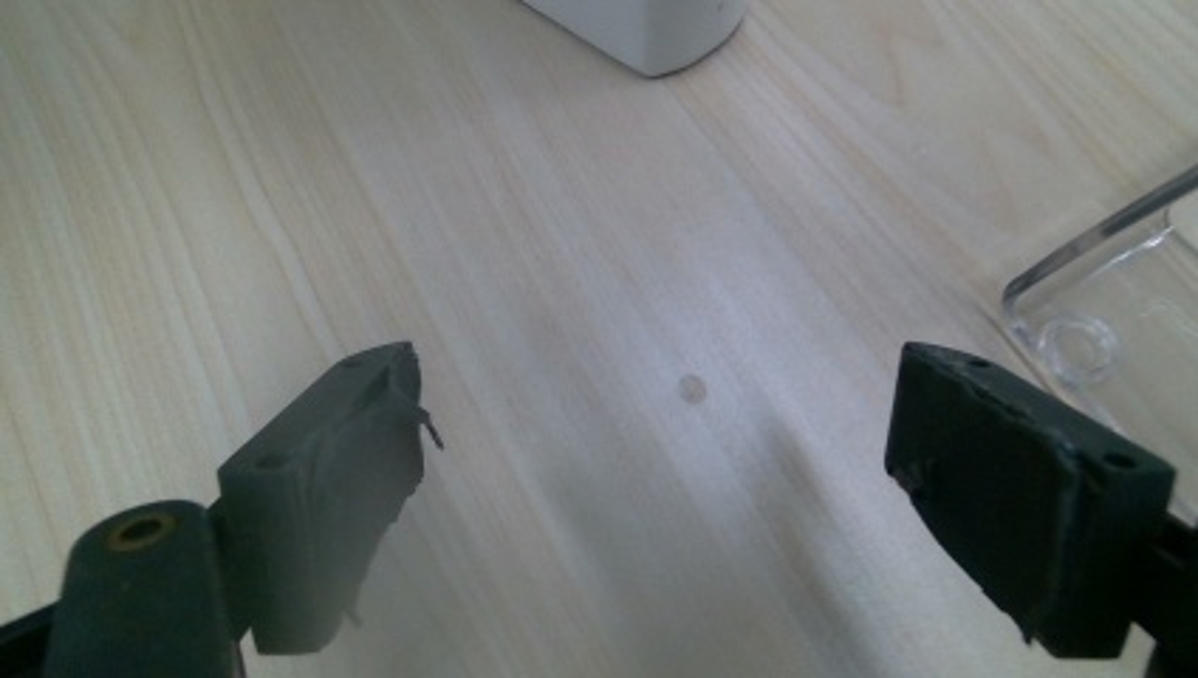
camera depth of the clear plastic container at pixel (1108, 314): 137 mm.
